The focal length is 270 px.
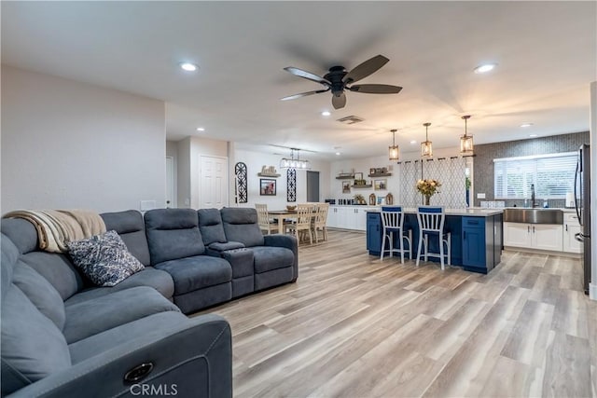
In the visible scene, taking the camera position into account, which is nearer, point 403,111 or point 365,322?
point 365,322

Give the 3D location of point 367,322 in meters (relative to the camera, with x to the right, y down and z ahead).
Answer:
(0.64, 1.14, 2.53)

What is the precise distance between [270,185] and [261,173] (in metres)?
0.47

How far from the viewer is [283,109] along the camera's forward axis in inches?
158

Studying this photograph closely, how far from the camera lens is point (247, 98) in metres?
3.58

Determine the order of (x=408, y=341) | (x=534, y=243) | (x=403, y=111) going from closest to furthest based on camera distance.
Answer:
(x=408, y=341), (x=403, y=111), (x=534, y=243)

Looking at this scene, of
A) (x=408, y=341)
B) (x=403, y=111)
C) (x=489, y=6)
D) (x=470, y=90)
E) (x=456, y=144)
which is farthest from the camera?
(x=456, y=144)

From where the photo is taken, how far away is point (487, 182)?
6.55 metres

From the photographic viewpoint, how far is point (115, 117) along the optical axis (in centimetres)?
335

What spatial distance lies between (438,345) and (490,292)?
1673 millimetres

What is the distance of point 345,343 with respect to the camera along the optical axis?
85.4 inches

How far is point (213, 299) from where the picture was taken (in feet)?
9.41

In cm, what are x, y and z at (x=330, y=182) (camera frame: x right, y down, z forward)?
(119, -62, 1018)

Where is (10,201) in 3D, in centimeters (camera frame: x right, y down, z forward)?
(-285, 3, 272)

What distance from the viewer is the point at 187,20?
197 centimetres

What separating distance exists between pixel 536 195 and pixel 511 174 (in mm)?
642

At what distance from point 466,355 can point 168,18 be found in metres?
3.24

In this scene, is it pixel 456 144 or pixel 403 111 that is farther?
pixel 456 144

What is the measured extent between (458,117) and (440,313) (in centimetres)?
323

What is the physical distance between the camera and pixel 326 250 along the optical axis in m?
5.94

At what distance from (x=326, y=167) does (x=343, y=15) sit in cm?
810

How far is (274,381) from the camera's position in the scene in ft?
5.66

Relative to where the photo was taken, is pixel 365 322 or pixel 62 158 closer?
pixel 365 322
